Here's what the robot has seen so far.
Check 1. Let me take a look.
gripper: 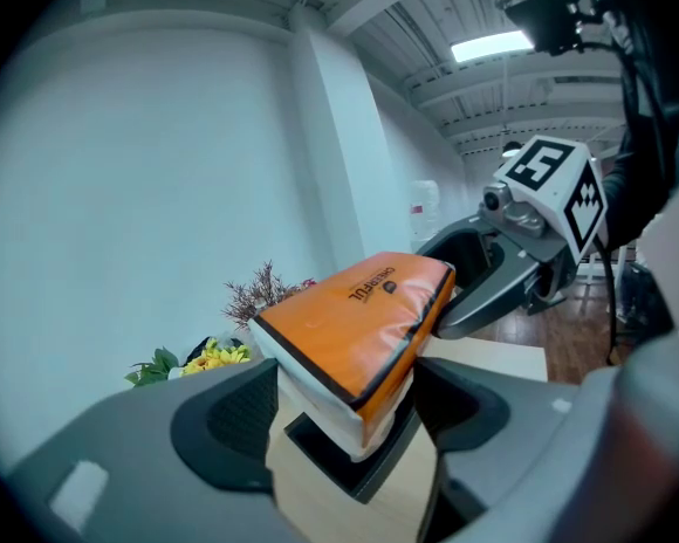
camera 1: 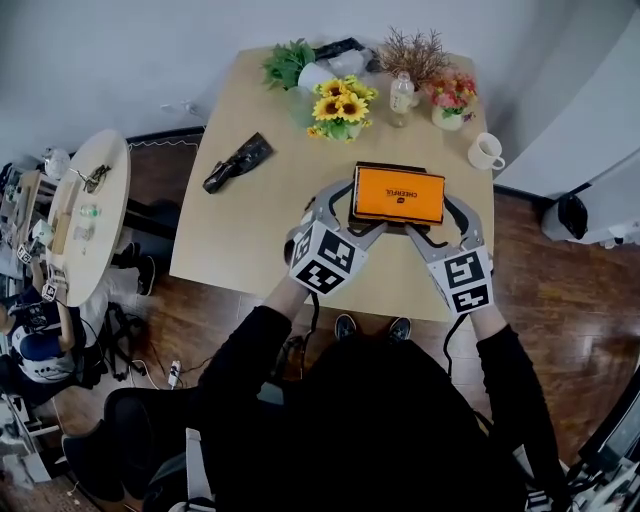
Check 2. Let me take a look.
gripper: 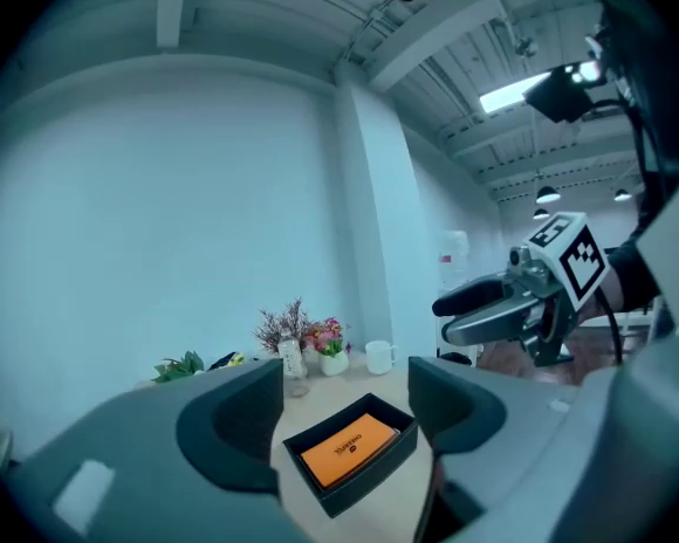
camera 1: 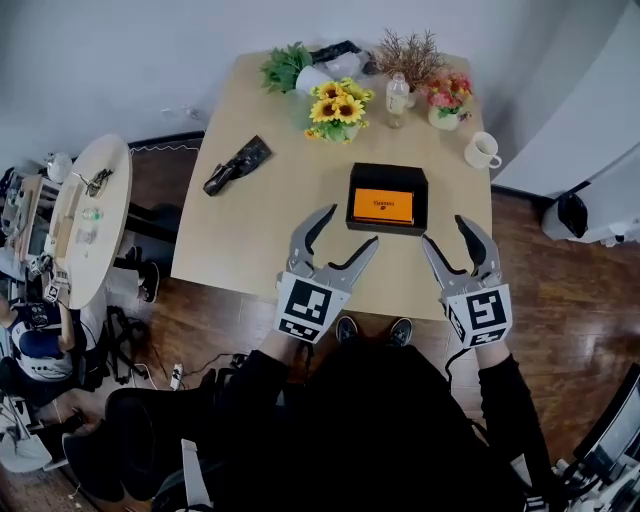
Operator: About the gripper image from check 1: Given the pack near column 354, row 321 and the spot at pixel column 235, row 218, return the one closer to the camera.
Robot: The pack near column 354, row 321 is nearer.
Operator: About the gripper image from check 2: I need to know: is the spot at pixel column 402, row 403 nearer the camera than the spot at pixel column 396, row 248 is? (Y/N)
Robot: Y
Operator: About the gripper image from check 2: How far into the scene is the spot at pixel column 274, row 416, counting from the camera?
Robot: Its depth is about 6.8 cm.
